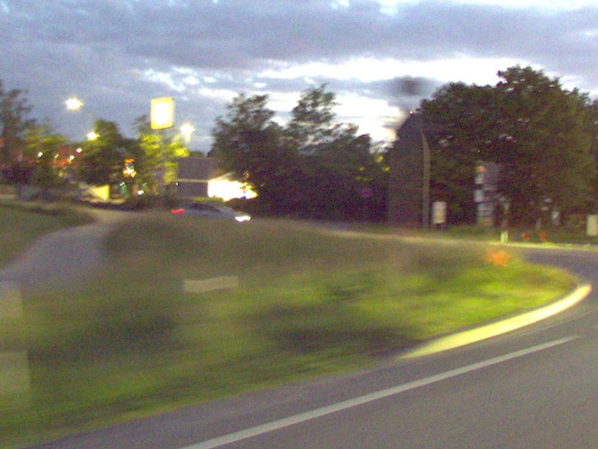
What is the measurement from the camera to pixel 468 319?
9.07m

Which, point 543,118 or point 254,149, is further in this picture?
point 254,149

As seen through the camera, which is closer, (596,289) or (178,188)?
(596,289)

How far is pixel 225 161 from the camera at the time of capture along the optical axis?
6342 centimetres

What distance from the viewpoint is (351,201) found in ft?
228

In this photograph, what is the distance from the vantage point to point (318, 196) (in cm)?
6619

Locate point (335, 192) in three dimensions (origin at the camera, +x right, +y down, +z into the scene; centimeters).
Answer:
(343, -302, 6648)

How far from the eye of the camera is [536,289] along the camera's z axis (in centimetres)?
1256

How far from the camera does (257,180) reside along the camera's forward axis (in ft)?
200

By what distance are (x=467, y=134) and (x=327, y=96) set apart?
19.4 metres

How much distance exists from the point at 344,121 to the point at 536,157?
19190mm

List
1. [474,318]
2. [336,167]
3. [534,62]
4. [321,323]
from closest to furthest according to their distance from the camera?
[321,323] < [474,318] < [534,62] < [336,167]

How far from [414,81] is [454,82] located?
4767 cm

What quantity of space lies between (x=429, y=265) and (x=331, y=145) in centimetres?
4972

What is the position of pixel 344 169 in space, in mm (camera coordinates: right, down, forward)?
(4189, -5064, 64511)

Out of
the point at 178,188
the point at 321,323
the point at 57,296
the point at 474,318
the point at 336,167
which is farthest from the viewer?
the point at 336,167

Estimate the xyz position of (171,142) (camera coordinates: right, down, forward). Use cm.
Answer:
(-1426, -881, 7343)

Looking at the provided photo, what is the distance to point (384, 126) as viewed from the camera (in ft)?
32.1

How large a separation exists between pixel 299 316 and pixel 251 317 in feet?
2.20

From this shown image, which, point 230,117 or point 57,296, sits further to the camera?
point 230,117

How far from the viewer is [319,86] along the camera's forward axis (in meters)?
67.7

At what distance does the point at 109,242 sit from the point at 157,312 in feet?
58.2

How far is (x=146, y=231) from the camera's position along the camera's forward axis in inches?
1003
